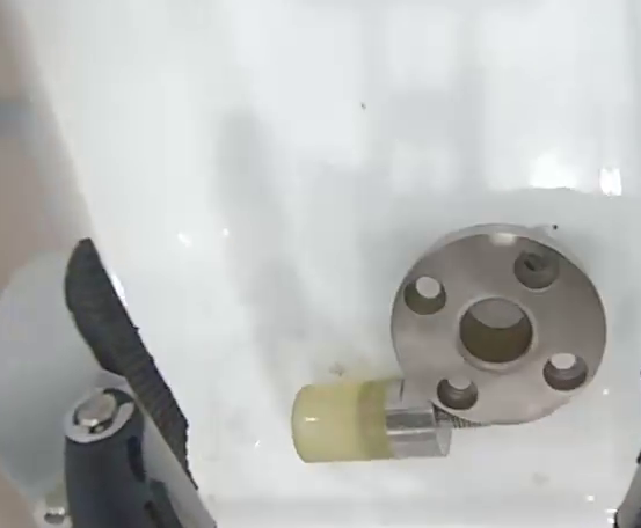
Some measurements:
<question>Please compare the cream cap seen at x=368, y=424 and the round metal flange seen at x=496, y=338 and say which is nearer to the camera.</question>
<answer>the round metal flange</answer>
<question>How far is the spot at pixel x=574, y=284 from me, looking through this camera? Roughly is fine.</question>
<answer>13cm</answer>
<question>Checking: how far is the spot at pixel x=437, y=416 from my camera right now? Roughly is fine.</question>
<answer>16cm</answer>
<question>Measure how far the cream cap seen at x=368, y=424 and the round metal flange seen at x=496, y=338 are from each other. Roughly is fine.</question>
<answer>5cm</answer>
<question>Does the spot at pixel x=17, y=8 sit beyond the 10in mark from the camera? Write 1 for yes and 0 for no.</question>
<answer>0</answer>
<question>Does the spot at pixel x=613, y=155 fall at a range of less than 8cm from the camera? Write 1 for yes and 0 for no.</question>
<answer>0</answer>
